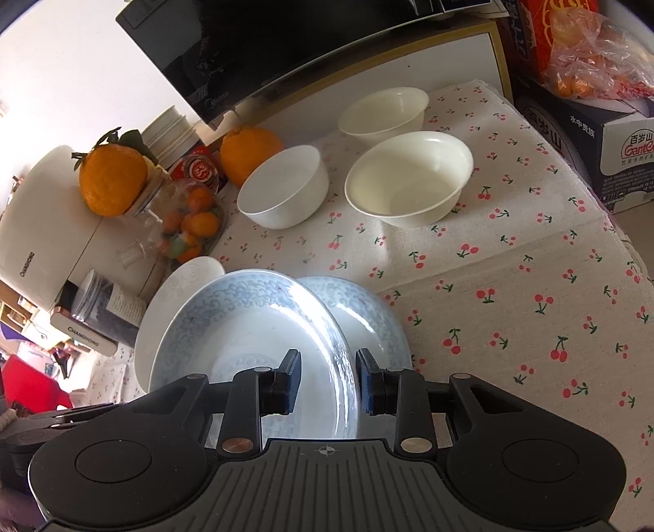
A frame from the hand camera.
depth of point [370, 128]: 357 mm
depth of point [192, 169]: 414 mm
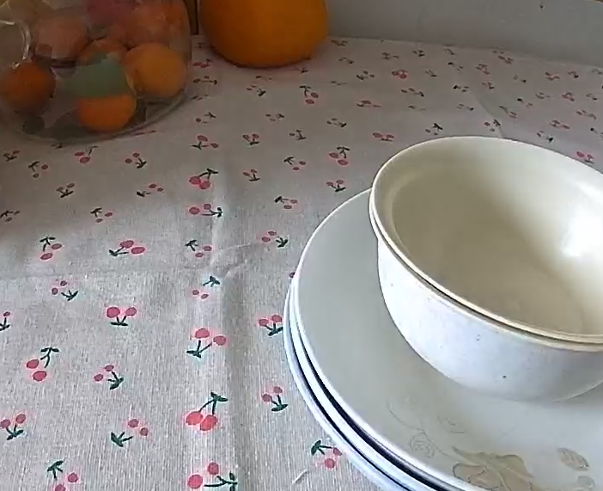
depth of point [320, 206]: 346 mm
depth of point [140, 173]: 355 mm
